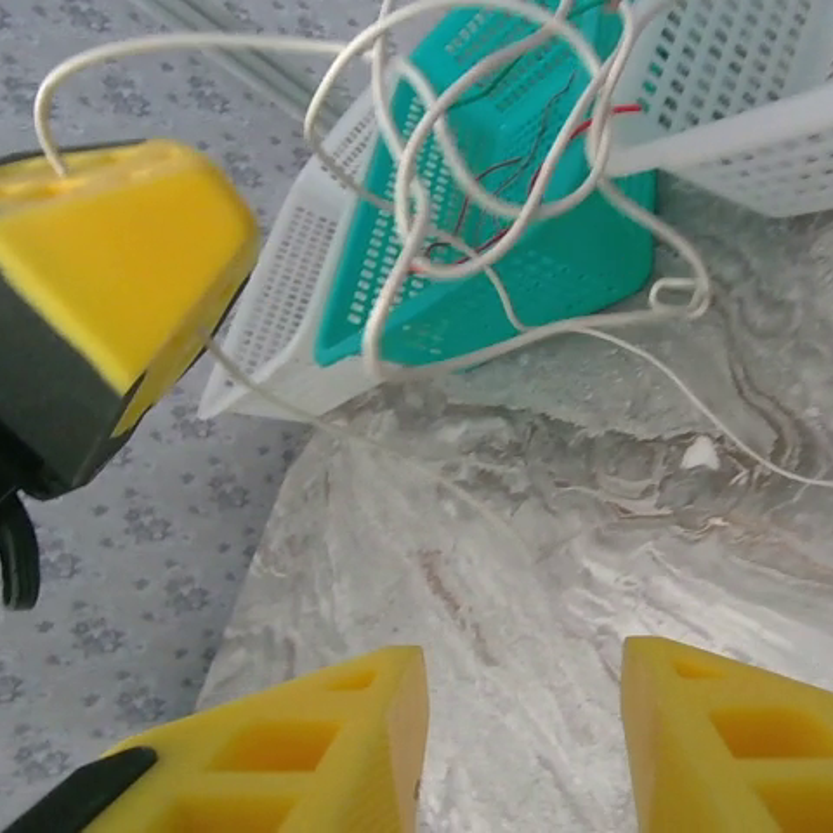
Input: Would the teal basket at column 577, row 261 be cut away before the middle if you cropped the photo bit by bit from its left side?
Output: no
Input: If the teal basket at column 577, row 261 swapped spots with whatever lies at the centre of the frame, would the centre item head left or right?
Output: right
Input: If this photo were flipped top-to-bottom, on which side would the white basket at column 788, row 104 appear, right or left?
Output: right
